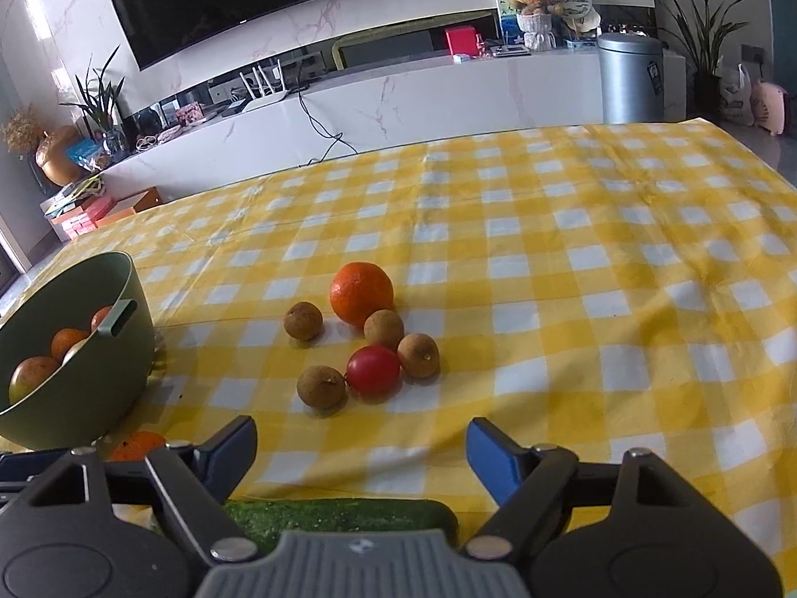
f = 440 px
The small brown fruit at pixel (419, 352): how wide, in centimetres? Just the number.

2.3

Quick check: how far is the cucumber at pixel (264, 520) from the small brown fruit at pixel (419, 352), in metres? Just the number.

0.127

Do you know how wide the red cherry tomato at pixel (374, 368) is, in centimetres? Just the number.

3.1

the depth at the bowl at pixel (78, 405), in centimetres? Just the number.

24.5

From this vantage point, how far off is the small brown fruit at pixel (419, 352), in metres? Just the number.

0.249

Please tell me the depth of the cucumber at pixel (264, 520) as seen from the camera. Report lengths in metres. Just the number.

0.174

